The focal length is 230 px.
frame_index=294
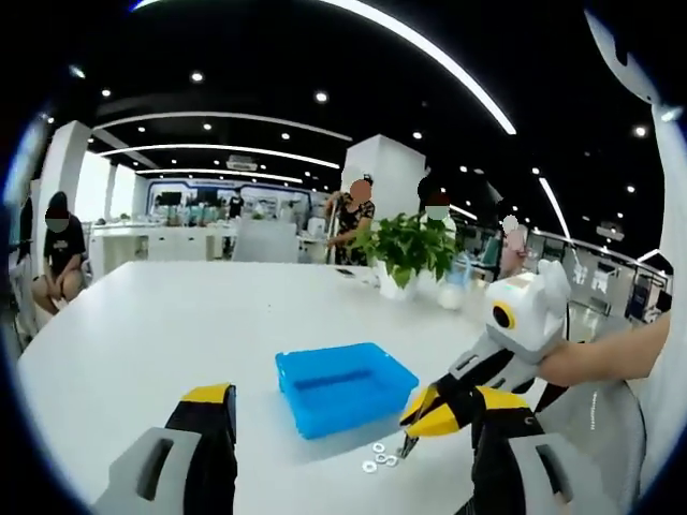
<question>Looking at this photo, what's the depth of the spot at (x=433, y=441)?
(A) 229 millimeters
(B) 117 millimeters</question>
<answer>(A)</answer>
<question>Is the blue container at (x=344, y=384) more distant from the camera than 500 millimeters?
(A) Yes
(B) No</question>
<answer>(B)</answer>
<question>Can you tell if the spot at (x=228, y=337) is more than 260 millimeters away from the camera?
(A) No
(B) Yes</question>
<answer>(B)</answer>
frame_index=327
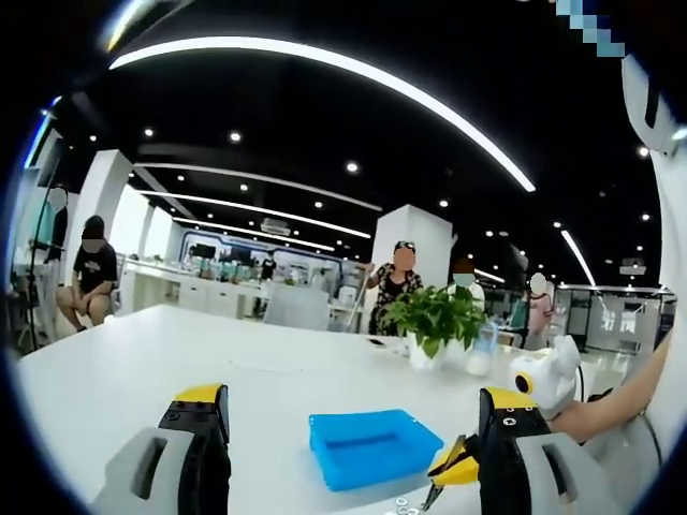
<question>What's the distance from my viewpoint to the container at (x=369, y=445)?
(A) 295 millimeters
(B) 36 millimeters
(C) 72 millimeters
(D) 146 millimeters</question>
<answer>(A)</answer>
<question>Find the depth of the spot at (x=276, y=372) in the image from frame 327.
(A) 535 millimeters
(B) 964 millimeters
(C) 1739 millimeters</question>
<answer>(A)</answer>
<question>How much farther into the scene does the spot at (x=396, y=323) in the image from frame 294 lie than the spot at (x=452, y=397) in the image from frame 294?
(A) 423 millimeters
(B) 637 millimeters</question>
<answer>(A)</answer>
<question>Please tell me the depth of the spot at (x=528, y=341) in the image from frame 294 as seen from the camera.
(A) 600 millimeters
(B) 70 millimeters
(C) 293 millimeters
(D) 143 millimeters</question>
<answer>(D)</answer>
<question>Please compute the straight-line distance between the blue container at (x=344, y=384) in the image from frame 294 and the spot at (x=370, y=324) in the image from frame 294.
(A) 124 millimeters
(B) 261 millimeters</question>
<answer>(B)</answer>
